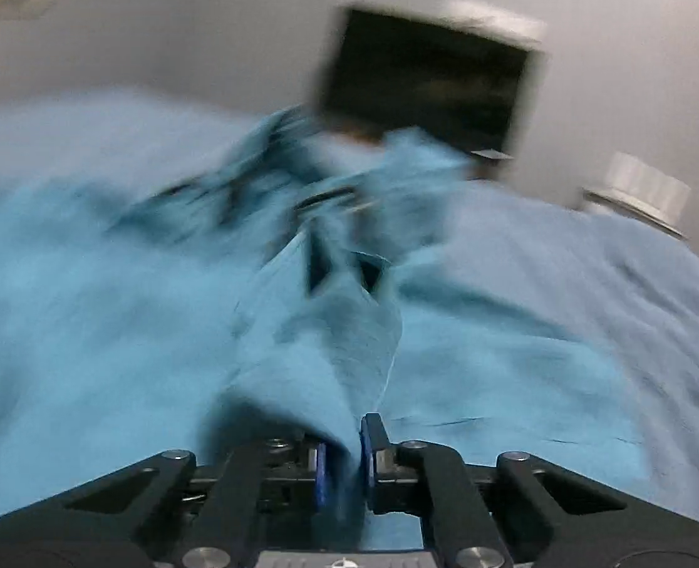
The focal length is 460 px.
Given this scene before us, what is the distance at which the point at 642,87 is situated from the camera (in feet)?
5.042

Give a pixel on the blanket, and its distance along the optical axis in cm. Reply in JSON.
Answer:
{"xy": [654, 314], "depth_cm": 48.9}

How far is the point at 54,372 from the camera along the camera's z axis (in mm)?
202

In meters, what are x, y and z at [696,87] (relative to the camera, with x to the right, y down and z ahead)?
(1.471, -0.854, 1.433)

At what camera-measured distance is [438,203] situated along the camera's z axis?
478 millimetres

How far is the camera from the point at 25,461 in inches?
6.13

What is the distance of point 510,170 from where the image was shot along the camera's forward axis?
1.867 metres

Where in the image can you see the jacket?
(334, 339)

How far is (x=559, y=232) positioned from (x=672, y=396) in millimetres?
396

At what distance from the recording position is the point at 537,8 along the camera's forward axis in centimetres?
160.9

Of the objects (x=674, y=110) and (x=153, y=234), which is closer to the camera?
(x=153, y=234)

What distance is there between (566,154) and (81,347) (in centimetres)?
195.0

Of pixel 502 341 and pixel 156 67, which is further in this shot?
pixel 156 67

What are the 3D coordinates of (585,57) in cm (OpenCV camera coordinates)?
(98.4, -95.4, 159.9)

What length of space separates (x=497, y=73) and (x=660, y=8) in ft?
2.847

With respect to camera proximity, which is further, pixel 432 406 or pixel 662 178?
pixel 662 178

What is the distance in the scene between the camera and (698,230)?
160.4cm

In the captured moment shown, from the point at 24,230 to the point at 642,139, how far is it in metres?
2.055

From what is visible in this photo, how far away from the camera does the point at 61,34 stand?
67.40 inches
